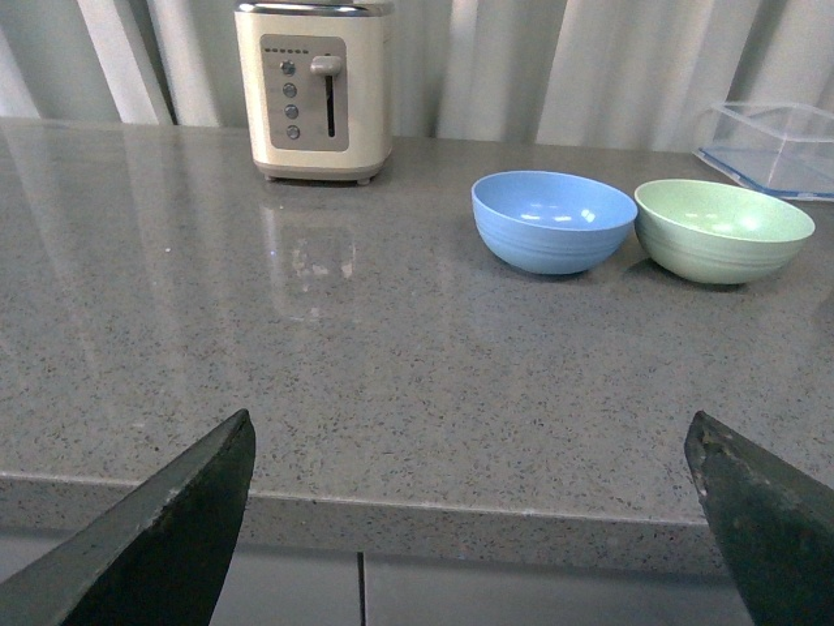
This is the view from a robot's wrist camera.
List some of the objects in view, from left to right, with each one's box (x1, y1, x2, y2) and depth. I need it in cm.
1. cream toaster: [235, 1, 394, 184], 51.3 cm
2. blue bowl: [472, 171, 637, 274], 47.0 cm
3. light green bowl: [635, 180, 814, 284], 37.3 cm
4. clear plastic container: [695, 102, 834, 201], 59.8 cm

